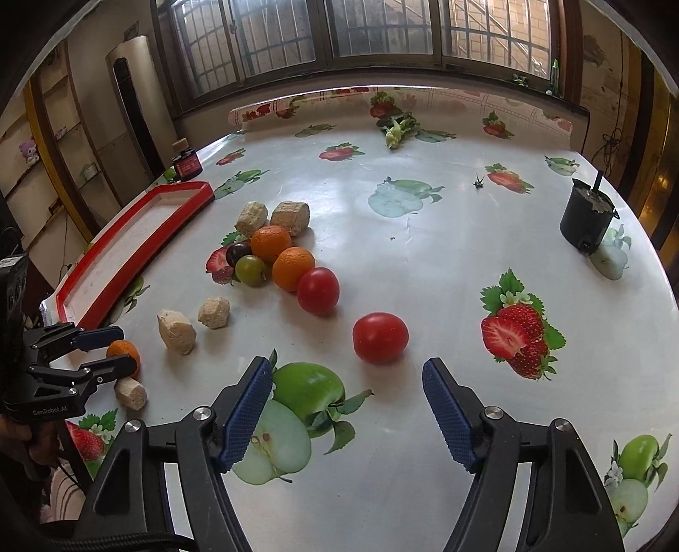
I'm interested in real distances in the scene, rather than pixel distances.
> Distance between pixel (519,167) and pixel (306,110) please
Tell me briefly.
~19.5 inches
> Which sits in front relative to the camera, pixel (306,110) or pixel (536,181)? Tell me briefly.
Pixel (536,181) is in front.
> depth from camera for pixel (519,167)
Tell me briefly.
Pixel (519,167) sits about 12.8 inches away.
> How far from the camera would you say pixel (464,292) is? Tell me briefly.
About 7.5 inches.
